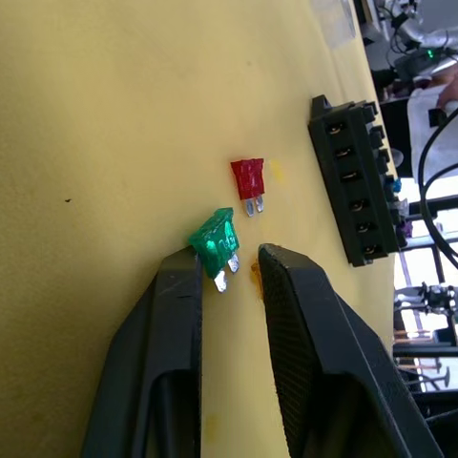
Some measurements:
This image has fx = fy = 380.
Query: What's the z-distance of the green fuse near (214, 242) from the camera? A rough figure will do. Say it as you would aloud.
Result: one hundred millimetres
Query: Can you tell how far the red fuse near (248, 178) is from the camera? A rough figure will do. Say it as you would aloud.
Result: one hundred thirty-three millimetres
Query: What's the biggest dimension of the red fuse near (248, 178)? A rough figure will do. Say it as you would aloud.
Result: twenty millimetres
